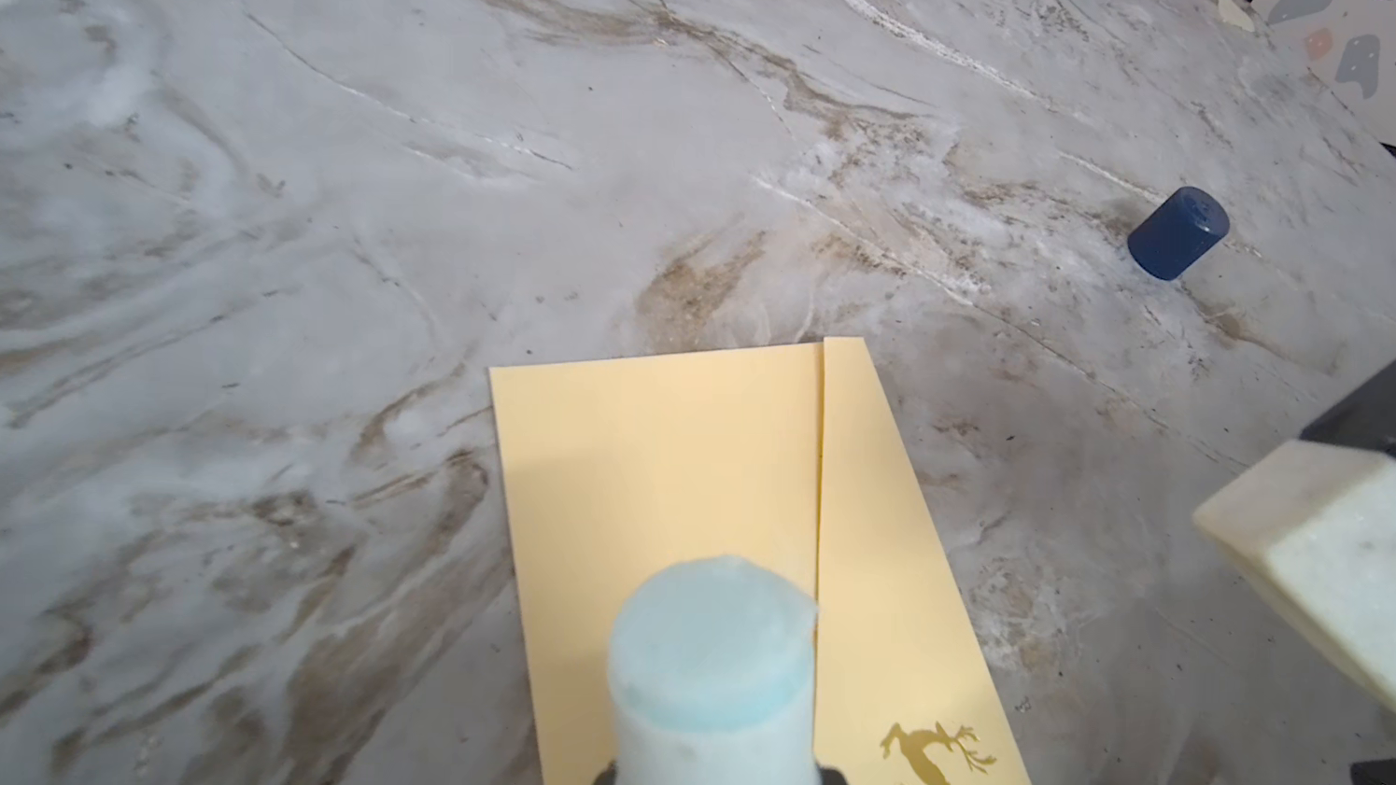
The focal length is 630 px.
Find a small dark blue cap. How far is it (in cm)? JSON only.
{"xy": [1186, 226], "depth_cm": 24.6}
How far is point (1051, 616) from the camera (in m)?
0.175
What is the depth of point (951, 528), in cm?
17.8
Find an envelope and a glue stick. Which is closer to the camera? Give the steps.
Envelope: pixel (669, 459), depth ≈ 16.1 cm
Glue stick: pixel (713, 638), depth ≈ 6.5 cm
Compare the depths: 6.5 < 16.1
Closer: glue stick
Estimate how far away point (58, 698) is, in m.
0.110
